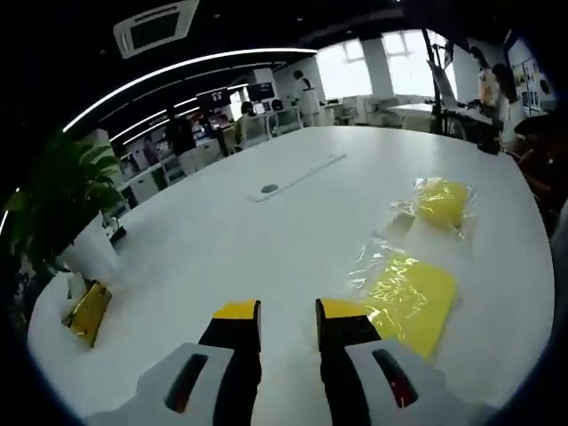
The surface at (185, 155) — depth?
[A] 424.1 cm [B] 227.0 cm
B
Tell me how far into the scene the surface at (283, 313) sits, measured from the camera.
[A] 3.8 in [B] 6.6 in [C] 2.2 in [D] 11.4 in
B
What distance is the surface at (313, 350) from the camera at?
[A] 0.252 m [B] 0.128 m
B
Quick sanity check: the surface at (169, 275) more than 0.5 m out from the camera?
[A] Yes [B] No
B
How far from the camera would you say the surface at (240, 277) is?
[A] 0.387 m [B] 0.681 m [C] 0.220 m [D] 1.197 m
C
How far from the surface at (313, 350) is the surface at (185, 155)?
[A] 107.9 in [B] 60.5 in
A
